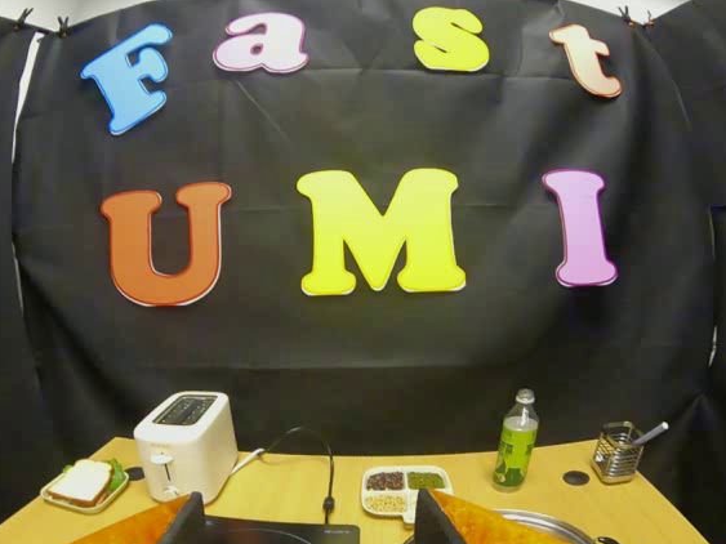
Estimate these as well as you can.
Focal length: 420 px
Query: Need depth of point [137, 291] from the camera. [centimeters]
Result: 79.9 centimeters
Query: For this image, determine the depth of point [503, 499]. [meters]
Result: 0.544 meters
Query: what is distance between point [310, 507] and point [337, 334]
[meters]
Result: 0.389 meters
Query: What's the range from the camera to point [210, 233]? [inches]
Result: 32.1 inches
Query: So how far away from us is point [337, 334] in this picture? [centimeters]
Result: 82.2 centimeters
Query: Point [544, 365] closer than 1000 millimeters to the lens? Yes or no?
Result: Yes
